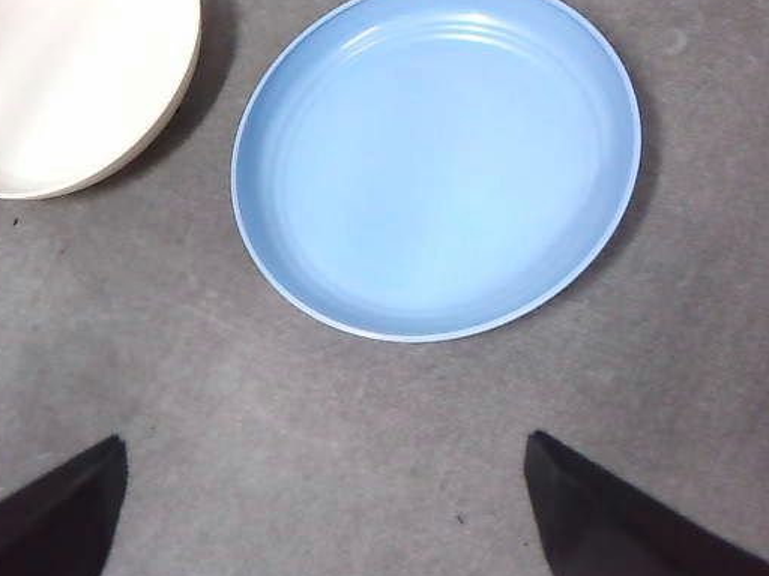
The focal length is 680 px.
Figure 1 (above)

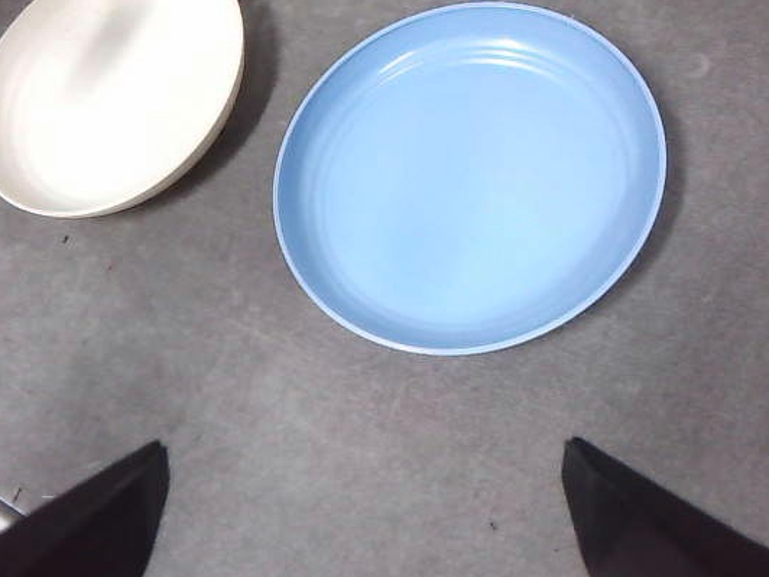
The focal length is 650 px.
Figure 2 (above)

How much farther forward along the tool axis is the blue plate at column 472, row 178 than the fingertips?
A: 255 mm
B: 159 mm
A
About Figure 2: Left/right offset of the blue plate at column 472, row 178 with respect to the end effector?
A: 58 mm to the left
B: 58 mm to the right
B
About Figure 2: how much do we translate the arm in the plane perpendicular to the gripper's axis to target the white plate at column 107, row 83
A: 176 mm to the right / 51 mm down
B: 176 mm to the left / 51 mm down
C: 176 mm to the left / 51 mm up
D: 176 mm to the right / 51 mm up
C
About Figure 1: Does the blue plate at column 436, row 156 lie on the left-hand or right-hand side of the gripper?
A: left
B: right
B
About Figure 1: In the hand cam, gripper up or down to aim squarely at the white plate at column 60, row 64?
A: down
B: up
B
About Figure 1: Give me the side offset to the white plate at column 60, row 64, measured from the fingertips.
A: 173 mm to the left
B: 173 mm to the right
A
